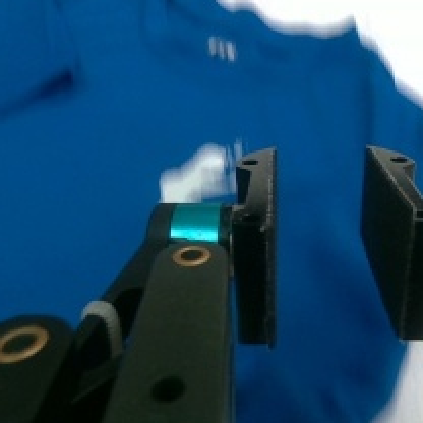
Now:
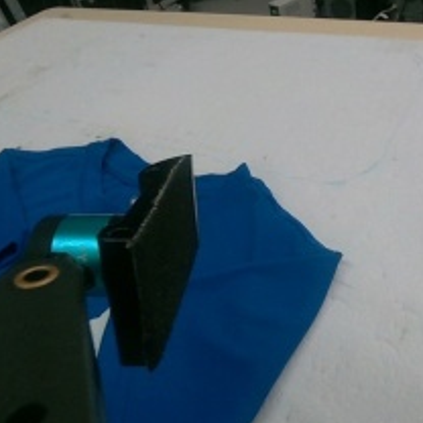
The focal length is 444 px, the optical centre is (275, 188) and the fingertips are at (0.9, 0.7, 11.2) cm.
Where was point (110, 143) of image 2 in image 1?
out of view
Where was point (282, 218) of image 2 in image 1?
[403, 99]
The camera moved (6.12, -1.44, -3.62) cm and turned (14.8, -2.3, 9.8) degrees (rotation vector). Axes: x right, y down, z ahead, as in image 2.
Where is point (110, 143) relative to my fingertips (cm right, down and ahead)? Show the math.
In image 1: out of view, so can't triangulate
Depth by eye ≈ 33.7 cm
Right of the camera = (x − centre x) × depth ÷ focal length = (110 − 275) × 33.7 ÷ 444 = -12.5 cm
Down from the camera = (y − centre y) × depth ÷ focal length = (143 − 188) × 33.7 ÷ 444 = -3.4 cm
Offset = (right, down, depth) − fingertips = (-12.5, -3.4, 33.7) − (0.9, 0.7, 11.2) = (-13.4, -4.1, 22.5) cm
Would the fingertips close on that exact spot? no
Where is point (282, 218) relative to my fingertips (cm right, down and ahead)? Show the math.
In image 1: (403, 99)
Lens distortion: small
Without the rotation = (403, 99) rotated by (-14.8, 2.3, -9.8) degrees = (412, 192)
Parallax in x = 412 − 282 = 130 px
Pixels from centre = 412 − 275 = 137 px
Depth = (focal length × move right − pixels from centre × move ahead) ÷ parallax = (444 × 6.12 − 137 × (-3.62)) ÷ 130 = (2717.28 − (-495.94)) ÷ 130 = 3213.22 ÷ 130 = 24.7 cm
Right of the camera = (x − centre x) × depth ÷ focal length = (282 − 275) × 24.7 ÷ 444 = 0.4 cm
Down from the camera = (y − centre y) × depth ÷ focal length = (218 − 188) × 24.7 ÷ 444 = 1.7 cm
Offset = (right, down, depth) − fingertips = (0.4, 1.7, 24.7) − (0.9, 0.7, 11.2) = (-0.5, 1.0, 13.5) cm
Would the fingertips close on that exact spot? no
